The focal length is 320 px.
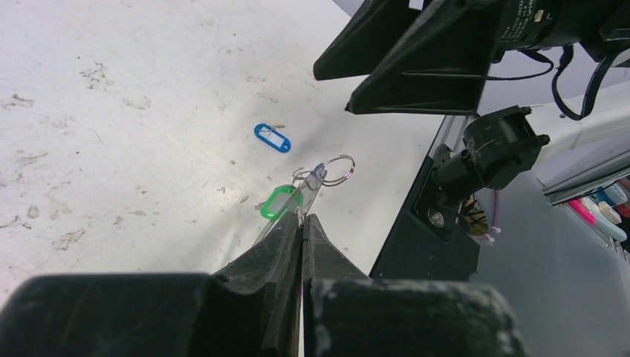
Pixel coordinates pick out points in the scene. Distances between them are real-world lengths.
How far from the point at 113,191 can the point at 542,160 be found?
471 mm

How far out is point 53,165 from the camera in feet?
0.850

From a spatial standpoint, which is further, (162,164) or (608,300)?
(608,300)

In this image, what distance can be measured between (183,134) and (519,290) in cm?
51.5

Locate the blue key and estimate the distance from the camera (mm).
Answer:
[271,137], 389 mm

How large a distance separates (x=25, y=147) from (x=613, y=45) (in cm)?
46.3

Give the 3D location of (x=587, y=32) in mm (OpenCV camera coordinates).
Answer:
(205, -112, 237)

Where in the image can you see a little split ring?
(337, 169)

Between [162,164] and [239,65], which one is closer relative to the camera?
[162,164]

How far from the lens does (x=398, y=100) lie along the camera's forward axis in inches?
7.95

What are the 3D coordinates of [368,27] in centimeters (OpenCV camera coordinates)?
(4.3, -11.9, 24.6)

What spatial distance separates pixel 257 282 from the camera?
7.1 centimetres

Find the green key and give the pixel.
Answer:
[281, 203]

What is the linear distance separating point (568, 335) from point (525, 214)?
21.2cm

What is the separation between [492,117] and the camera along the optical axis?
0.410 m

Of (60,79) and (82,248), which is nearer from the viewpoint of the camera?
(82,248)

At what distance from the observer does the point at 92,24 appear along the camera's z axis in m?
0.346

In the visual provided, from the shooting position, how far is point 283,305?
0.078 metres

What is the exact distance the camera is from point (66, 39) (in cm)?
32.2

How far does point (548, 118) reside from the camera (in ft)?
1.243
